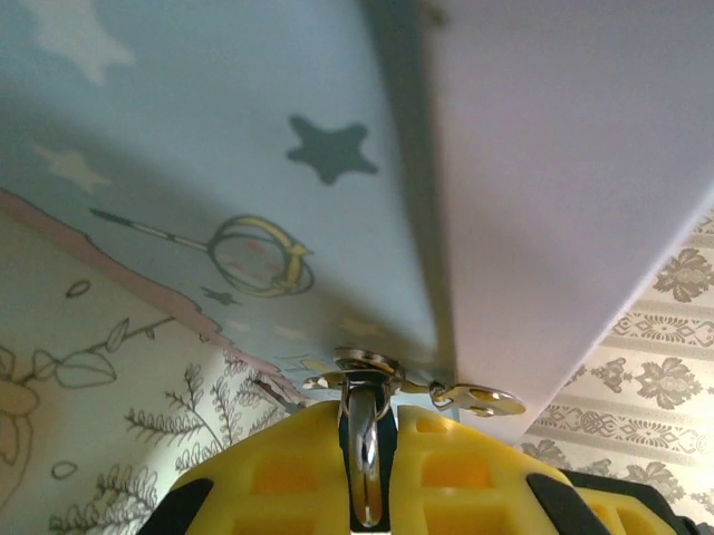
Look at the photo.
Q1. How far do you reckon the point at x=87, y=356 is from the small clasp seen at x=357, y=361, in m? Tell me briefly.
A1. The point at x=87, y=356 and the small clasp seen at x=357, y=361 are 0.046 m apart.

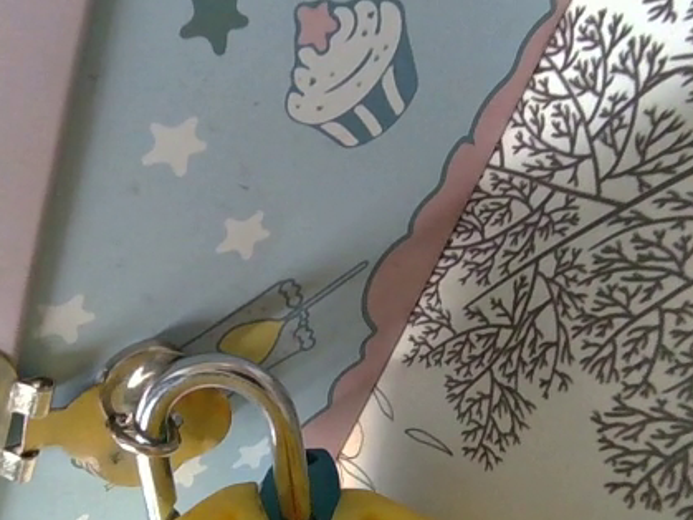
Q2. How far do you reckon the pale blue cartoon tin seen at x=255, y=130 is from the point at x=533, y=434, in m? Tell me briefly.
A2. The pale blue cartoon tin seen at x=255, y=130 and the point at x=533, y=434 are 0.053 m apart.

